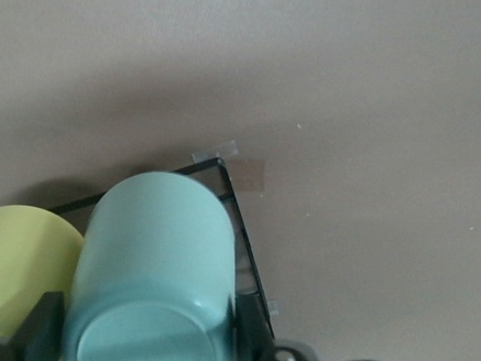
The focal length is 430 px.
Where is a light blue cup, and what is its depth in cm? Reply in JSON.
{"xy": [148, 330], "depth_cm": 13.0}
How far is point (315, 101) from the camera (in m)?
0.276
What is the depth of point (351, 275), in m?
0.314
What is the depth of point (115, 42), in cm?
26.4
